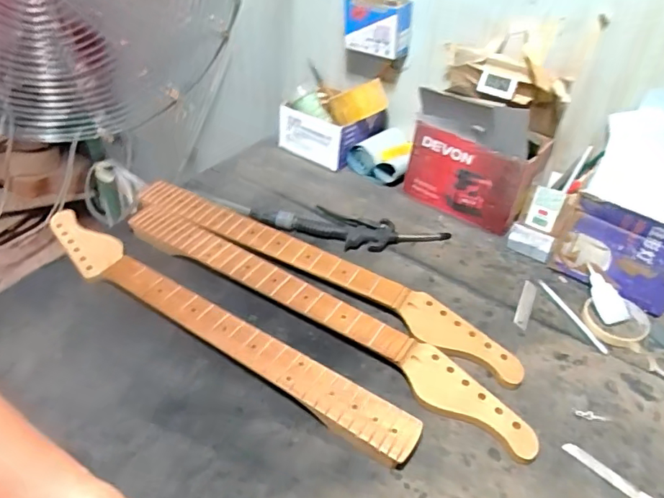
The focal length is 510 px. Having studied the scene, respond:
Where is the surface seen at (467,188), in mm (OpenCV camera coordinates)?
(221, -98, 831)

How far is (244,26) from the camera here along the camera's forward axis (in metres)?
1.14

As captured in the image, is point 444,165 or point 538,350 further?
point 444,165

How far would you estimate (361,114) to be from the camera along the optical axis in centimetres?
90.5

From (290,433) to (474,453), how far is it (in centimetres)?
20.7

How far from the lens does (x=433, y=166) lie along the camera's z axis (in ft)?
2.80

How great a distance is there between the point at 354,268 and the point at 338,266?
24 millimetres

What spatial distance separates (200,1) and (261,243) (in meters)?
0.57

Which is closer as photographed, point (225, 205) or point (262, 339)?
point (262, 339)

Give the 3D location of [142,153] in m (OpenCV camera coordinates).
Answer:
(-0.589, -0.297, 1.589)

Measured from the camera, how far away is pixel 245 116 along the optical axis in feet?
4.50

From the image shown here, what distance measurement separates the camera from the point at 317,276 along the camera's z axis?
733 millimetres

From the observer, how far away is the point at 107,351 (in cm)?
62.9

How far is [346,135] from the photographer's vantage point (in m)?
0.95

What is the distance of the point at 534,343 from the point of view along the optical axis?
680mm

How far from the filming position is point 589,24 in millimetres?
722

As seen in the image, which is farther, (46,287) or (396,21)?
(396,21)

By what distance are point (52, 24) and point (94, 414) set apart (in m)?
0.79

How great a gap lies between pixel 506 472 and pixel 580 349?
0.21 metres

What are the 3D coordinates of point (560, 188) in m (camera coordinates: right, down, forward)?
(0.359, -0.094, 0.801)

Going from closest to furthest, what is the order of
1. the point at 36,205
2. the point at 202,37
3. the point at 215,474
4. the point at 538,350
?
the point at 215,474 < the point at 538,350 < the point at 202,37 < the point at 36,205

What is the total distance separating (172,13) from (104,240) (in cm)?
52.3

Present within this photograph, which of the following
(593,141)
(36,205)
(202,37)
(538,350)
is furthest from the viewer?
(36,205)
